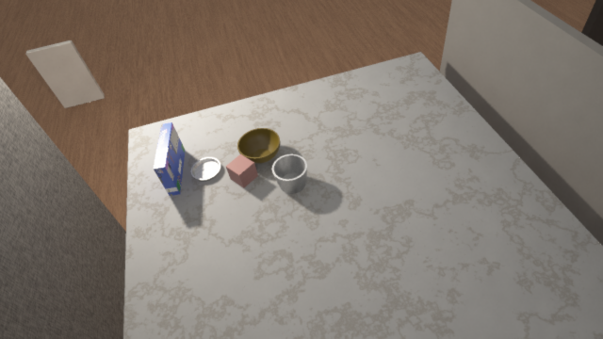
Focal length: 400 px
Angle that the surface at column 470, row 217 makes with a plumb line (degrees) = 90 deg
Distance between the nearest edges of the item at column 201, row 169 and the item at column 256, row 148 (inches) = 2 inches
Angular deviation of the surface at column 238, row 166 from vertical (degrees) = 90 deg
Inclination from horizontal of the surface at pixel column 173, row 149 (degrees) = 90 deg
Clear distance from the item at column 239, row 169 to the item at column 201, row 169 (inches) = 1 inch
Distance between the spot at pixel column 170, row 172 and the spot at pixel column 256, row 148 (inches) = 8 inches
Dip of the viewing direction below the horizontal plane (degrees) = 48 deg
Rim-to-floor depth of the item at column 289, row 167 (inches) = 2 inches
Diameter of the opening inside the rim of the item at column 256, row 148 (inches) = 3 inches
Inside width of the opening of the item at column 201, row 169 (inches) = 2 inches
